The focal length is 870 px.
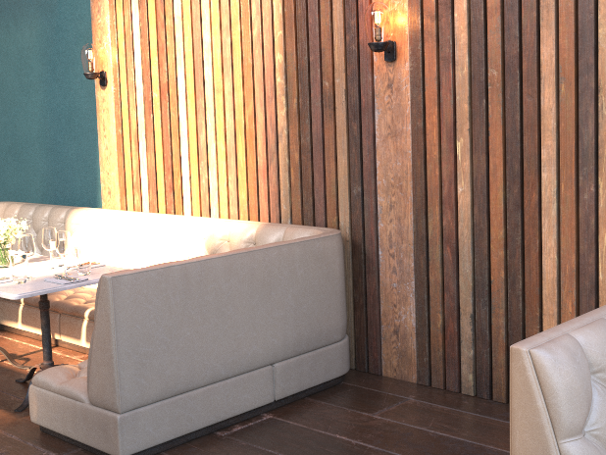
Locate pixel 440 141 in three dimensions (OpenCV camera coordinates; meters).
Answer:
(0.73, -0.46, 4.59)

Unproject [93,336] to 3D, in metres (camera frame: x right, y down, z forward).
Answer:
(-0.93, 0.48, 3.87)

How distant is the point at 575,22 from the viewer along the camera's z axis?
398 cm

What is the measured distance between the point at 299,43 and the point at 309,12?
7.7 inches

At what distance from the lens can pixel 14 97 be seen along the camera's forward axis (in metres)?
7.65

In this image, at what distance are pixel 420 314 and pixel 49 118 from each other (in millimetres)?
3989

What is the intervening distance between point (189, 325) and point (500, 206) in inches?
64.9

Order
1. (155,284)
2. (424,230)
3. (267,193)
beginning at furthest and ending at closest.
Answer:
(267,193) → (424,230) → (155,284)

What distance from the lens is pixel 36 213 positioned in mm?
7071

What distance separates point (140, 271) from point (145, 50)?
2.79 meters

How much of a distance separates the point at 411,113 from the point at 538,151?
775 mm

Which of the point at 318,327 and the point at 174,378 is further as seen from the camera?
the point at 318,327

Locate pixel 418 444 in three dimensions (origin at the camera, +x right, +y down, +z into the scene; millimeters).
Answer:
(526, 990, 3986)

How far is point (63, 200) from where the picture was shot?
7.29 meters

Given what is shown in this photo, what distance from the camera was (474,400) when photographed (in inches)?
179

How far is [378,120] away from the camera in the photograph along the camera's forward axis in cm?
484

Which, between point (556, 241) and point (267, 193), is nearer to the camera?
point (556, 241)

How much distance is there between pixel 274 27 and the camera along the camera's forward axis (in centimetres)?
532

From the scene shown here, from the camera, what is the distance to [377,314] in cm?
500

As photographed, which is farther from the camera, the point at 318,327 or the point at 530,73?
the point at 318,327

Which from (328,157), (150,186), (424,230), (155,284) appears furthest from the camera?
(150,186)

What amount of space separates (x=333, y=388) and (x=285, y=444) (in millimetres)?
835

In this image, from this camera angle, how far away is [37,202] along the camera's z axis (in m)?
7.57
